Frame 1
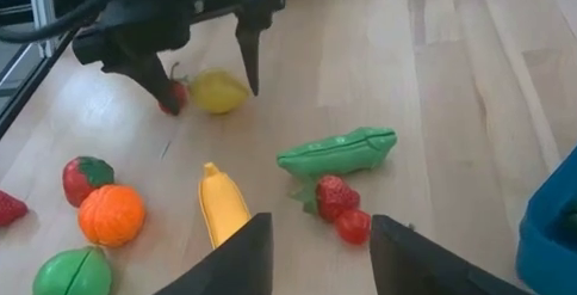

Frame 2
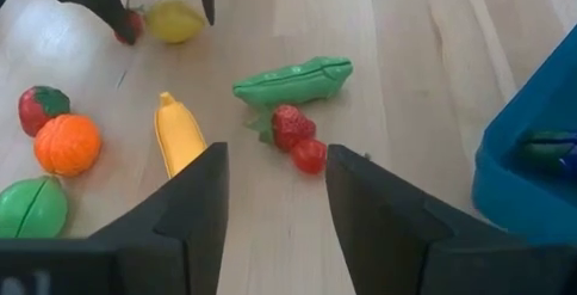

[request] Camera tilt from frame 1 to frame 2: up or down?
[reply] down
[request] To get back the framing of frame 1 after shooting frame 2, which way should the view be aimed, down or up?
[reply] up
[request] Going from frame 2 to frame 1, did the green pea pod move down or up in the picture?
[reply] down
